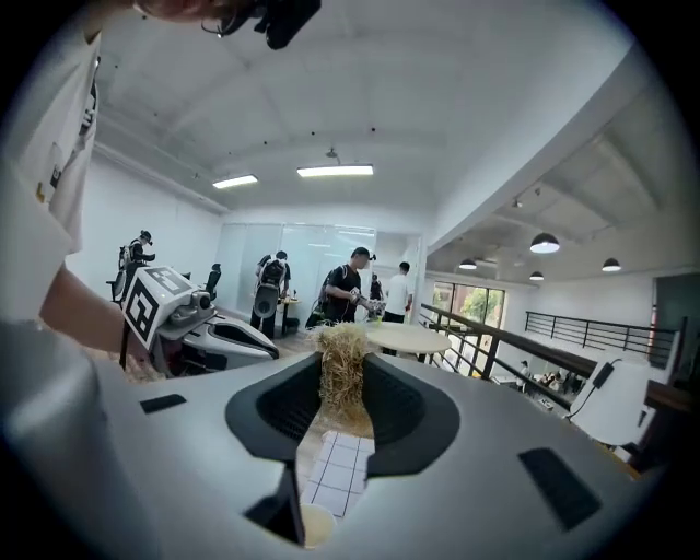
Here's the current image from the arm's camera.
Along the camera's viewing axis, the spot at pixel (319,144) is 2.57 metres out.
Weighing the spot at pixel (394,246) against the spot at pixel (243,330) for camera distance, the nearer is the spot at pixel (243,330).
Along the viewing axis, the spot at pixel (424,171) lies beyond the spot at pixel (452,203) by 0.70 metres.
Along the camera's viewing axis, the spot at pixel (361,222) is 3.36 metres out.
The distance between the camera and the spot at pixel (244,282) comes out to 3.82 metres.
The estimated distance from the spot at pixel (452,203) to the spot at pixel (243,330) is 2.73 metres.
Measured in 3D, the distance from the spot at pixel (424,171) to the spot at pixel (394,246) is 1.68 metres.
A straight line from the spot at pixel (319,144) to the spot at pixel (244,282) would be 3.57 metres long.
